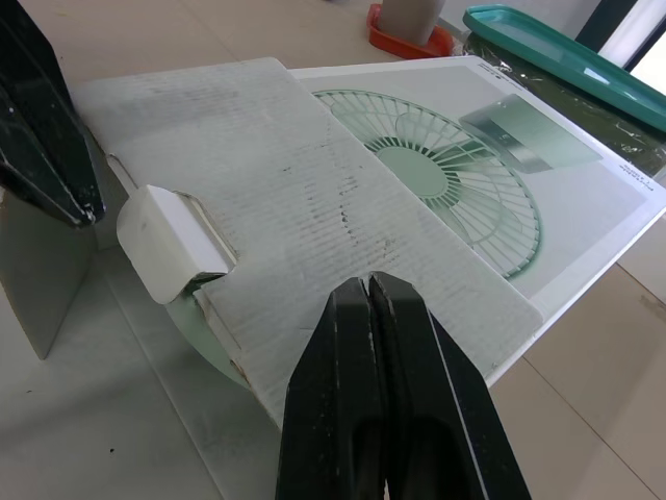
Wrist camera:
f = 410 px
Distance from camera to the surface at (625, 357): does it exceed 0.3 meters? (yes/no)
no
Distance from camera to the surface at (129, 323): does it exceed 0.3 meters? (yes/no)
no
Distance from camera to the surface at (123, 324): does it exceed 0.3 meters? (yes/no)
no
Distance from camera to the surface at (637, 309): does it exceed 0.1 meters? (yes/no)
yes
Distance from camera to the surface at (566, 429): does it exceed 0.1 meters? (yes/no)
yes
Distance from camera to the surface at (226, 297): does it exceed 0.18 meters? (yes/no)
no
